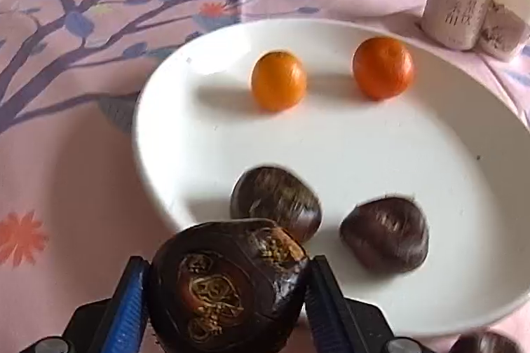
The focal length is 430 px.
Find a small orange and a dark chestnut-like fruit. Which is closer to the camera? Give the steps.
Small orange: pixel (276, 75), depth ≈ 25.5 cm
Dark chestnut-like fruit: pixel (226, 287), depth ≈ 10.5 cm
Comparison: 10.5 < 25.5
Closer: dark chestnut-like fruit
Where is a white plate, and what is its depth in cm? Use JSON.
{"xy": [444, 145], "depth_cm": 26.8}
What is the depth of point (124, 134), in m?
0.26
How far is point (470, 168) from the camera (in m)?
0.25
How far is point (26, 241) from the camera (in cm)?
19.6
